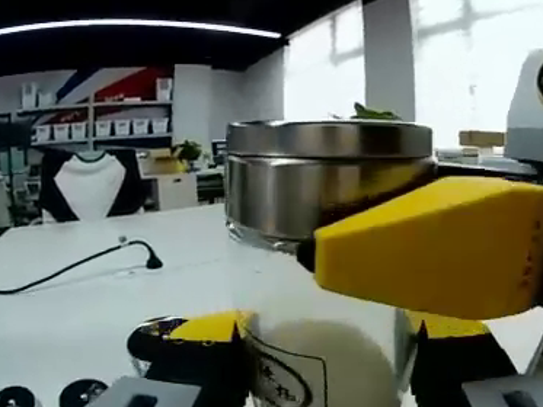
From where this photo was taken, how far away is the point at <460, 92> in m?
approx. 1.95 m
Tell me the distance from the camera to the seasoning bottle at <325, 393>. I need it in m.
approx. 0.08 m
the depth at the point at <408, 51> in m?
approx. 2.27 m
